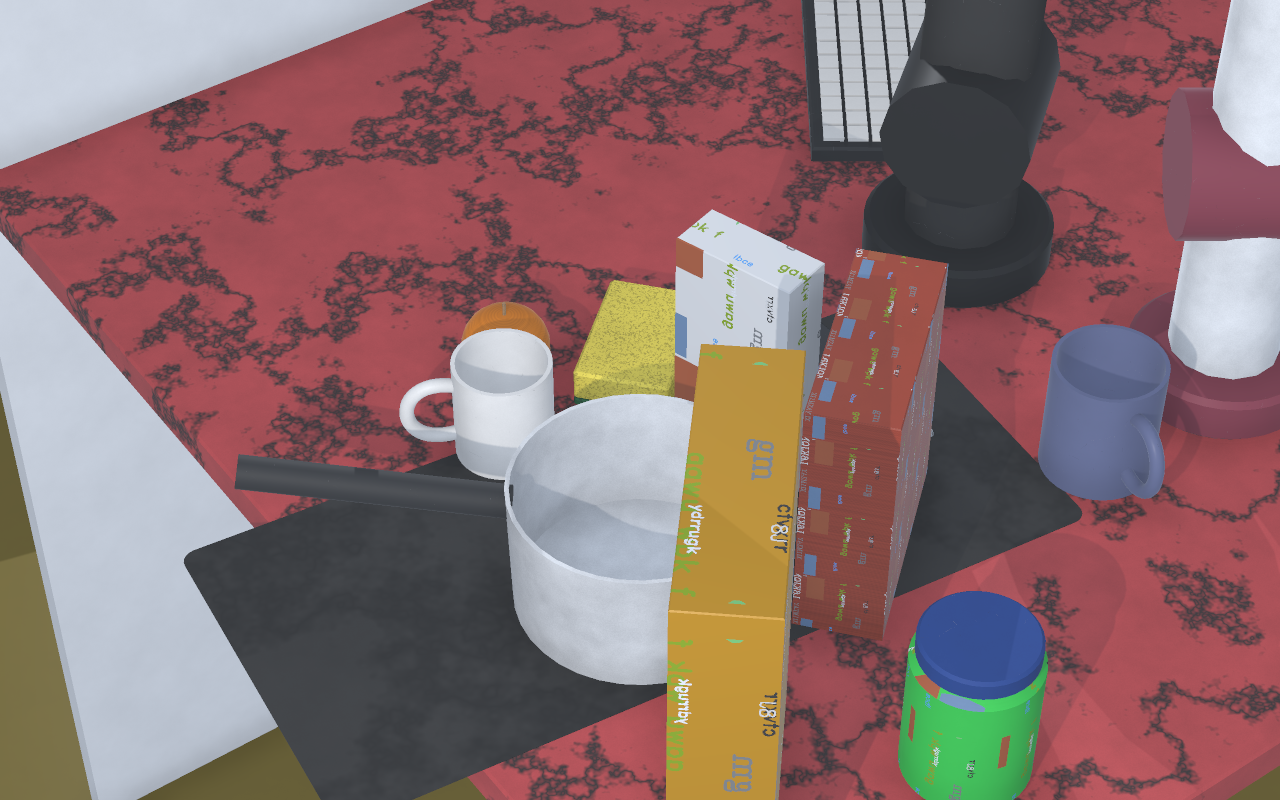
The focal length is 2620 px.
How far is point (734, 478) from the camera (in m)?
1.369
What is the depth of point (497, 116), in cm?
208.7
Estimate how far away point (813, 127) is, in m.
2.053
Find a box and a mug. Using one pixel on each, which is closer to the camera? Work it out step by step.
Box: at (867, 443), depth: about 156.1 cm
Mug: at (489, 398), depth: about 173.2 cm
Comparison: 156.1 < 173.2
Closer to the camera: box
